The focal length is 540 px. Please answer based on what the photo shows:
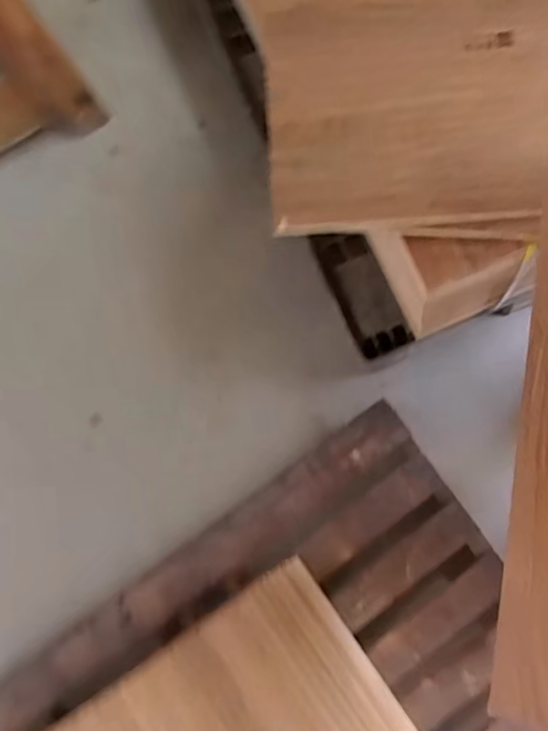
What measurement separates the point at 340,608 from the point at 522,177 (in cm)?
76.1

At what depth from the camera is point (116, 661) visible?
0.962 meters

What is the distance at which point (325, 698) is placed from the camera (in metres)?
0.636

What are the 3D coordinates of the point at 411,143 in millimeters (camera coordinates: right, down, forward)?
(199, -302, 737)

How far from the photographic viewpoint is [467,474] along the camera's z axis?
1.085m

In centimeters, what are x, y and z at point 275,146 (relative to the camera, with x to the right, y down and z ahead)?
(1.7, -29.6, 78.2)

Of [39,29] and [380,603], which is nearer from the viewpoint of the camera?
[380,603]

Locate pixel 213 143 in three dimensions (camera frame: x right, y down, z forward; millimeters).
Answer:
(-107, -493, 1324)

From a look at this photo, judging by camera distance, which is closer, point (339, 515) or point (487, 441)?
point (339, 515)

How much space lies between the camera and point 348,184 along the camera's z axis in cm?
74.2

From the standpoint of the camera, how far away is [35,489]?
1.334 metres

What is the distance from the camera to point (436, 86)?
2.444 feet

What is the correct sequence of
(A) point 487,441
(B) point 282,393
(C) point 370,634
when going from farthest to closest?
1. (B) point 282,393
2. (A) point 487,441
3. (C) point 370,634

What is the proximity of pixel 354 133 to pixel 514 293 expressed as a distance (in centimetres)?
38.9

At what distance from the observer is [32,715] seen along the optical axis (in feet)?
3.132

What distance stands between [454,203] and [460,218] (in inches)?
0.80

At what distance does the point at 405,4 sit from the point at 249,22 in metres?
0.506

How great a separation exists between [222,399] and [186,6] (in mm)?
835

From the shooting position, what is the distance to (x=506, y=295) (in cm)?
89.3

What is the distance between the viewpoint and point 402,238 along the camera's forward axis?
0.743m

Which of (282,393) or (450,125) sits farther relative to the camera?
(282,393)

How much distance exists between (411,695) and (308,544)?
313 mm

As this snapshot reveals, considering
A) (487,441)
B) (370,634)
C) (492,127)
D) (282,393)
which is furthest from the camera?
(282,393)
